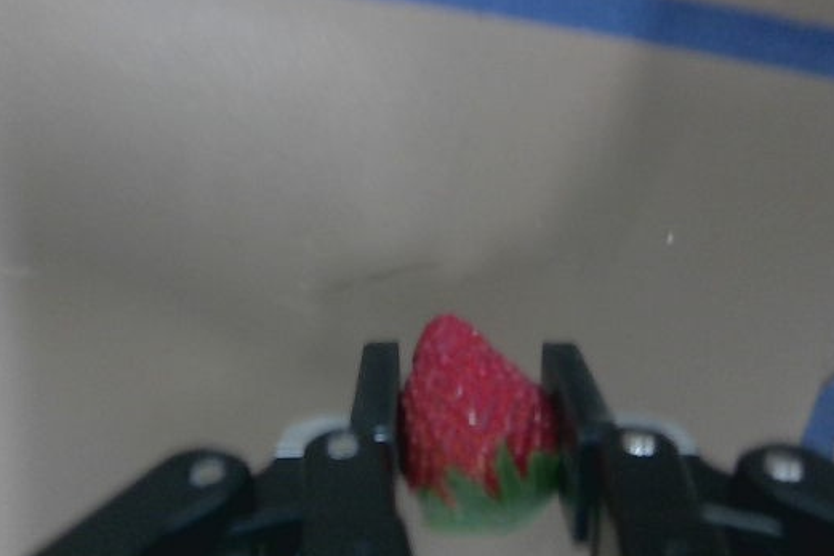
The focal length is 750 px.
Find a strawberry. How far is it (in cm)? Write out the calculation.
Position in the image: (468, 436)
Endpoints: (473, 327), (483, 527)
Size in pixels = √((483 - 473)² + (527 - 327)²) = 200 px
Physical size ≈ 3.9 cm
Depth = focal length · physical size / size in pixels = 750 · 3.9 / 200 = 14.6 cm
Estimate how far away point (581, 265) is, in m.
0.16
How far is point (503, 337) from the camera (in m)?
0.17
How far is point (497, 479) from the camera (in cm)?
13.2
